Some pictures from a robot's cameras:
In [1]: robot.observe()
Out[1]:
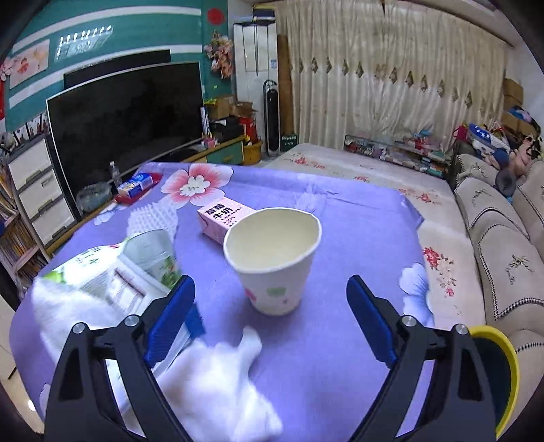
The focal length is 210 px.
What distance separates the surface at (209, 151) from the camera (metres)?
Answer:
1.77 m
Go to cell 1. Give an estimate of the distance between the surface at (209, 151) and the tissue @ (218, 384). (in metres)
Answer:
1.90 m
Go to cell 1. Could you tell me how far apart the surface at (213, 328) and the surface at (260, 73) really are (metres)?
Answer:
2.64 m
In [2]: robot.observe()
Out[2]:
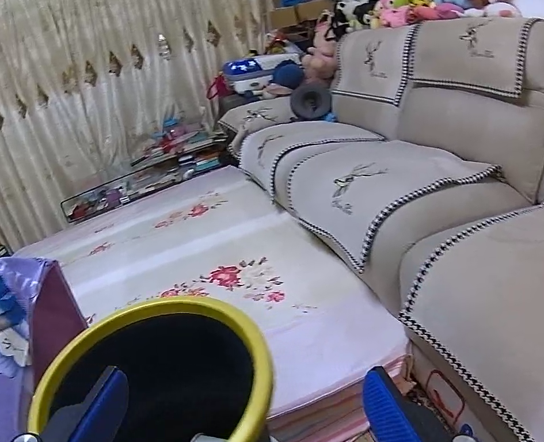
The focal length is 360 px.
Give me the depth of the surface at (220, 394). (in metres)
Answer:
0.37 m
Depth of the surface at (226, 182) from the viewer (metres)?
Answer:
2.22 m
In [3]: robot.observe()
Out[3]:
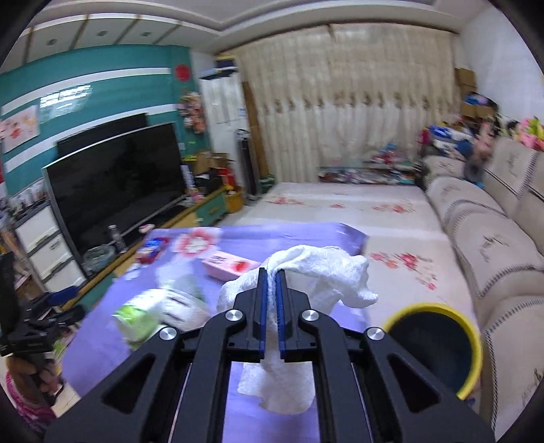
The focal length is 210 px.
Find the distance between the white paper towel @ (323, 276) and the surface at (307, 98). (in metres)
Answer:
2.88 m
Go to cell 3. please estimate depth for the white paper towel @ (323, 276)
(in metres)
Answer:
0.13 m
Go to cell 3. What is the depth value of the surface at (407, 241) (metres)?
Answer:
1.22 m
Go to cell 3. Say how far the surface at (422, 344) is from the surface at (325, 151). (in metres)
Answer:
2.76 m
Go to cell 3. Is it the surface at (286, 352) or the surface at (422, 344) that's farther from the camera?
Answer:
the surface at (422, 344)
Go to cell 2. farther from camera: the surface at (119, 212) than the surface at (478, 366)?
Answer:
yes
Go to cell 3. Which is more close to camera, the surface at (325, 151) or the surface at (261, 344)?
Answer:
the surface at (261, 344)
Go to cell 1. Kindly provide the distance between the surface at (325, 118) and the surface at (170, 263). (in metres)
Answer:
2.78 m
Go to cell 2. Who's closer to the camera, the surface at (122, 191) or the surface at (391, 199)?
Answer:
the surface at (391, 199)
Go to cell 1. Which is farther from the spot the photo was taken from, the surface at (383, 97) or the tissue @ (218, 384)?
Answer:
the surface at (383, 97)
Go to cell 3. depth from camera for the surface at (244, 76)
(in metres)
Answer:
2.51 m
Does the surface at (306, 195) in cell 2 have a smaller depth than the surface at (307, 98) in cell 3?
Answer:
yes
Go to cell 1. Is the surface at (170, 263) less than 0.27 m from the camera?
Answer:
yes
